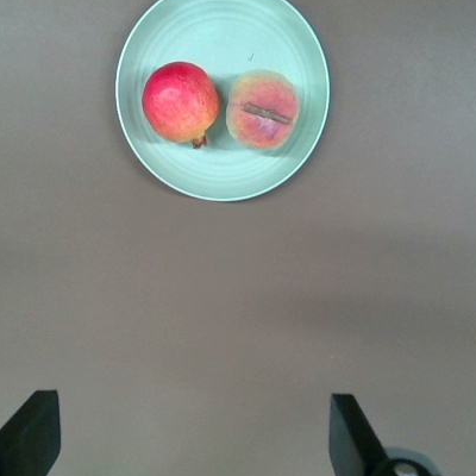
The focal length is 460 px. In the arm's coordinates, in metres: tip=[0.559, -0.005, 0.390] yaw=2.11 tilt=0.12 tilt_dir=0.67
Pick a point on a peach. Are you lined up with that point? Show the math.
Peach: pixel (264, 106)
Spot straight below the gripper: (210, 209)
Offset right in the picture ≈ 0.056 m
Offset up in the picture ≈ 0.113 m
Picture right, in the arm's axes = (cos(yaw), sin(yaw)) = (cos(2.11), sin(2.11)) = (-0.513, 0.858)
Picture up, in the arm's axes = (-sin(yaw), cos(yaw)) = (-0.858, -0.513)
Move = offset right × picture right + offset up × picture up = 0.056 × (-0.513, 0.858) + 0.113 × (-0.858, -0.513) = (-0.126, -0.010) m
Goal = tip + move = (0.559, -0.005) + (-0.126, -0.010) = (0.433, -0.015) m
Length of the move = √((-0.126)² + (-0.010)²) = 0.126 m
Lined up (within 0.02 m)? 0.126 ≥ 0.02, so no
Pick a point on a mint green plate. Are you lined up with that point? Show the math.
Mint green plate: pixel (230, 26)
Spot straight below the gripper: (210, 209)
Offset right in the picture ≈ 0.025 m
Offset up in the picture ≈ 0.198 m
Picture right, in the arm's axes = (cos(yaw), sin(yaw)) = (cos(2.11), sin(2.11)) = (-0.513, 0.858)
Picture up, in the arm's axes = (-sin(yaw), cos(yaw)) = (-0.858, -0.513)
Move = offset right × picture right + offset up × picture up = 0.025 × (-0.513, 0.858) + 0.198 × (-0.858, -0.513) = (-0.183, -0.080) m
Goal = tip + move = (0.559, -0.005) + (-0.183, -0.080) = (0.376, -0.085) m
Length of the move = √((-0.183)² + (-0.080)²) = 0.200 m
Lined up (within 0.02 m)? 0.200 ≥ 0.02, so no
